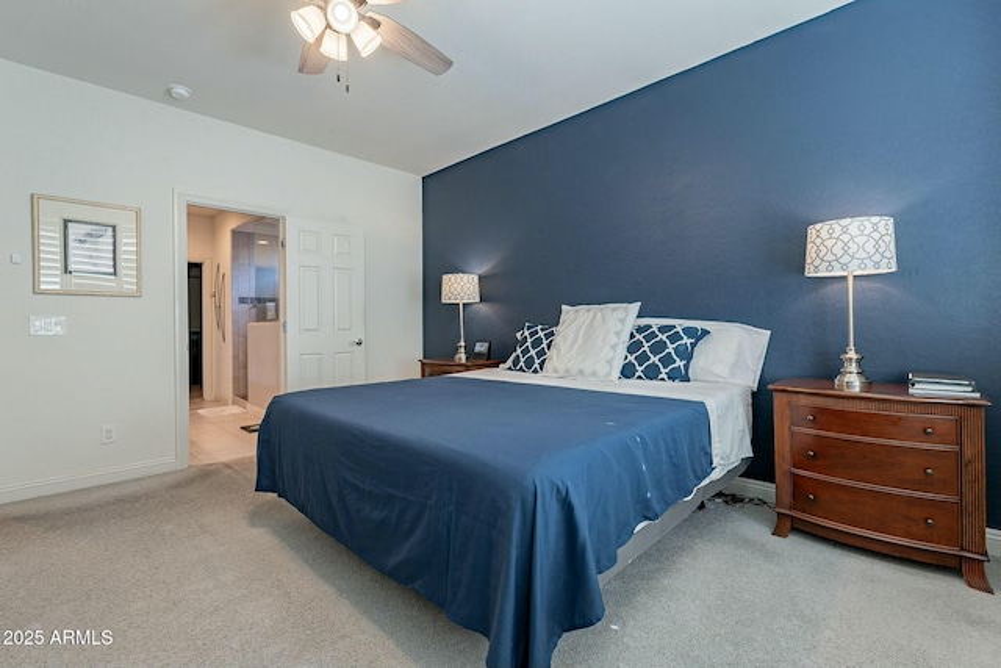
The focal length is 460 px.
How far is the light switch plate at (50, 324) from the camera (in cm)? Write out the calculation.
Edges: (29, 325), (66, 326)
Physical span ≈ 23.8 cm
Apparent span = √((66 − 29)² + (326 − 325)²) = 37 px
Depth = focal length × physical span / apparent span = 460 × 23.8 / 37 = 295.9 cm
